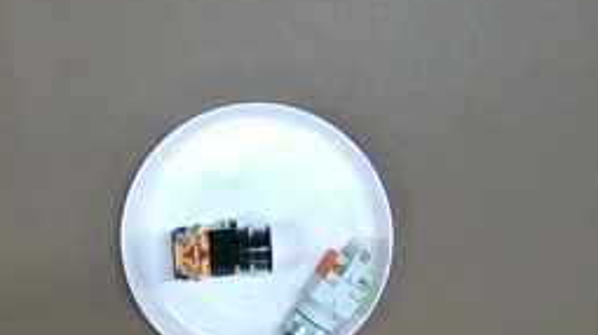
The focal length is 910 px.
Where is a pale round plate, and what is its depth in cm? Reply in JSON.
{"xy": [275, 165], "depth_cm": 62.8}
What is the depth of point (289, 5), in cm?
62.9
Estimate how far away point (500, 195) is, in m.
0.627
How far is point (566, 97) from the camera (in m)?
0.624
